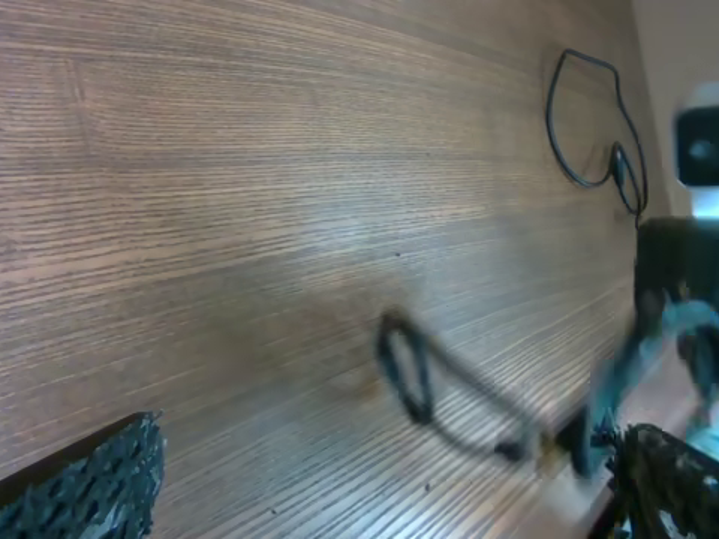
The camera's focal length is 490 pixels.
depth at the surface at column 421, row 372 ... 0.34 meters
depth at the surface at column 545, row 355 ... 0.47 meters
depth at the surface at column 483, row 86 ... 0.45 meters
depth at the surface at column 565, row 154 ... 0.55 meters
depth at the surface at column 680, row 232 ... 0.21 meters
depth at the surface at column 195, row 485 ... 0.23 meters
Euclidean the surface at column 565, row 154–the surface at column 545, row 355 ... 0.24 meters
